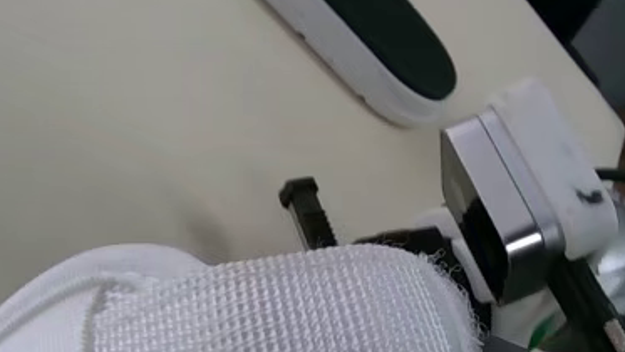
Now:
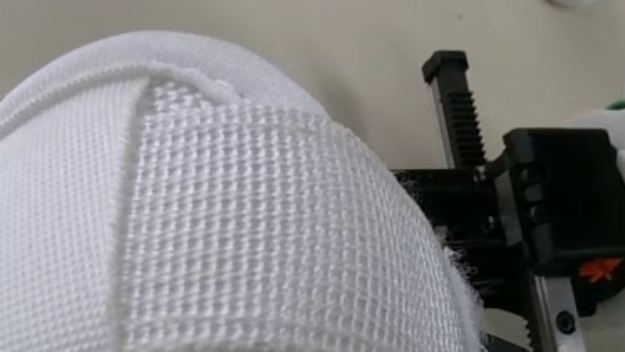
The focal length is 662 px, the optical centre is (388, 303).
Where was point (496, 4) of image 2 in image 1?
[345, 134]
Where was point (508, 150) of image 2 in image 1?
hidden
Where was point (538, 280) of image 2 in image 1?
out of view
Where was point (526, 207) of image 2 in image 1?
hidden
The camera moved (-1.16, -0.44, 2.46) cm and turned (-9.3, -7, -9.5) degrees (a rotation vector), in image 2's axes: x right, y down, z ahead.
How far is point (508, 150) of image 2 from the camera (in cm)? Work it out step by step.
Same point in image 1: hidden, so can't triangulate
Depth ≈ 16.8 cm
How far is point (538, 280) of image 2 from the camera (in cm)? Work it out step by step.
Same point in image 1: out of view, so can't triangulate
Depth ≈ 17.0 cm
